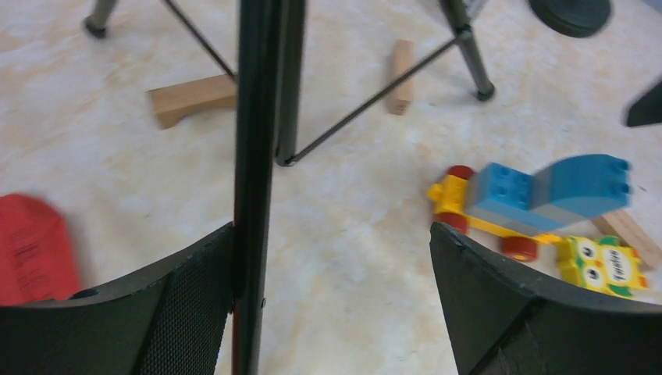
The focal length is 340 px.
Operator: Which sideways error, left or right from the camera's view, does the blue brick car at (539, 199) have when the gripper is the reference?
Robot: right
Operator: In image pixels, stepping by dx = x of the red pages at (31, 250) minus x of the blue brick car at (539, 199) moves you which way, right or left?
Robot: left
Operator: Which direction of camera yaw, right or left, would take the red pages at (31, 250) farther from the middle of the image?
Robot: right
